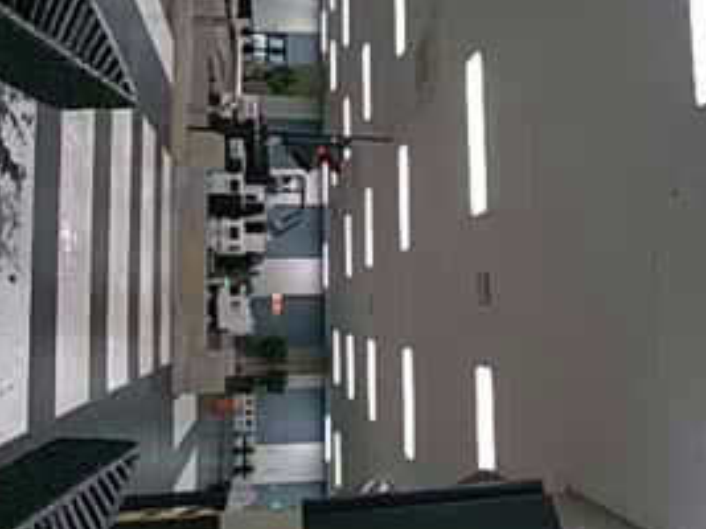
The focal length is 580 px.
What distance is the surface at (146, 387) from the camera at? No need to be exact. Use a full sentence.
The surface at (146, 387) appears at a camera distance of 200 in.
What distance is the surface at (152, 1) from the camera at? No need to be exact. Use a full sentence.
The surface at (152, 1) appears at a camera distance of 209 in.
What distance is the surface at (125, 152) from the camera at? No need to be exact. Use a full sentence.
The surface at (125, 152) appears at a camera distance of 170 in.
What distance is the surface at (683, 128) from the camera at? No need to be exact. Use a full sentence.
The surface at (683, 128) appears at a camera distance of 89 in.
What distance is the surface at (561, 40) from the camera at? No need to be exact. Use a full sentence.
The surface at (561, 40) appears at a camera distance of 127 in.
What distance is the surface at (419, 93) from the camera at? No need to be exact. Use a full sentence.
The surface at (419, 93) appears at a camera distance of 247 in.
